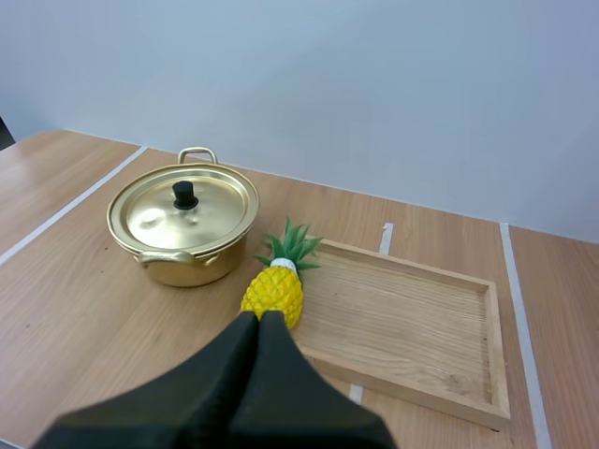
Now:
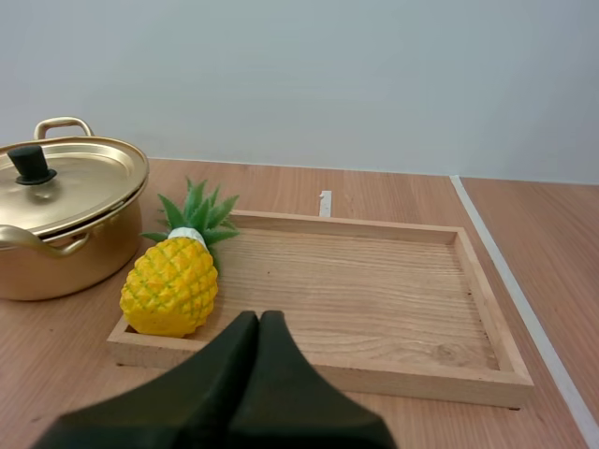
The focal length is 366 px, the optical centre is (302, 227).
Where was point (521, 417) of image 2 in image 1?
[498, 437]
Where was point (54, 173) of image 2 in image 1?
[197, 201]
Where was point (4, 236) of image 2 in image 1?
[178, 258]
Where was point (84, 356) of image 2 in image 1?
[210, 334]
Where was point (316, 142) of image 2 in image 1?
[387, 179]
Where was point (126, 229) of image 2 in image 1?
[239, 245]
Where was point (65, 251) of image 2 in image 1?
[206, 263]
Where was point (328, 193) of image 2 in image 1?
[391, 226]
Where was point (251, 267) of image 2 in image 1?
[323, 287]
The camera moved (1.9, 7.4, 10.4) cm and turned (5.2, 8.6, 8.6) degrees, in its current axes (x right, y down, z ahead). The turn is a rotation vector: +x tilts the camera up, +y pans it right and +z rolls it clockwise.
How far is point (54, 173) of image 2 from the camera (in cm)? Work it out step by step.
In image 1: (197, 201)
Lens distortion: small
Without the rotation = (197, 201) rotated by (-5.2, -8.6, -8.6) degrees = (134, 255)
Parallax in y = 255 − 173 = 82 px
Pixels from centre = 255 − 227 = 28 px
Depth = (focal length × move down − pixels from centre × move ahead) / parallax = (366 × 7.4 − 28 × 10.4) / 82 = (2708.4 − 291.2) / 82 = 2417.2 / 82 = 29.5 cm
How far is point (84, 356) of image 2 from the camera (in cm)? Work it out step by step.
In image 1: (210, 334)
Lens distortion: small
Without the rotation = (210, 334) rotated by (-5.2, -8.6, -8.6) degrees = (166, 395)
Parallax in x = 166 − 84 = 82 px
Pixels from centre = 166 − 302 = -136 px
Depth = (focal length × move right − pixels from centre × move ahead) / parallax = (366 × 1.9 − (-136) × 10.4) / 82 = (695.4 − (-1414.4)) / 82 = 2109.8 / 82 = 25.7 cm
